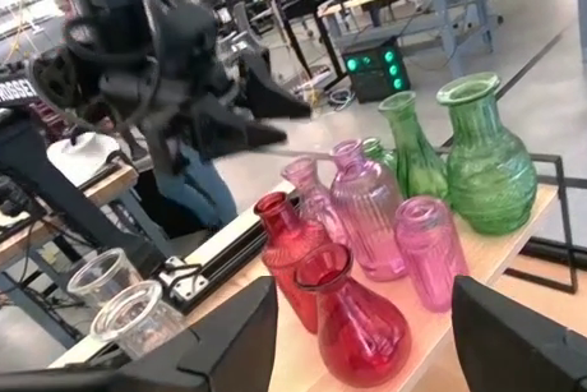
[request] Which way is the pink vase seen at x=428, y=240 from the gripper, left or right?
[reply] That's right.
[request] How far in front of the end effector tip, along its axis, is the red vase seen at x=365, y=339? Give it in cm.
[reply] Looks like 14.5 cm.
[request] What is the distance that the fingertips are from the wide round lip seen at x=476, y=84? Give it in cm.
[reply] Roughly 27.5 cm.
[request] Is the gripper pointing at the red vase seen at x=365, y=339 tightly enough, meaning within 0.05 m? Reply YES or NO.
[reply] NO
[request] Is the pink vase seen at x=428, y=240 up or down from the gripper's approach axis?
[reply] Move the gripper down.
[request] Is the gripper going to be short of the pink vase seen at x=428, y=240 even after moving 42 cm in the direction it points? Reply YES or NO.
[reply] NO
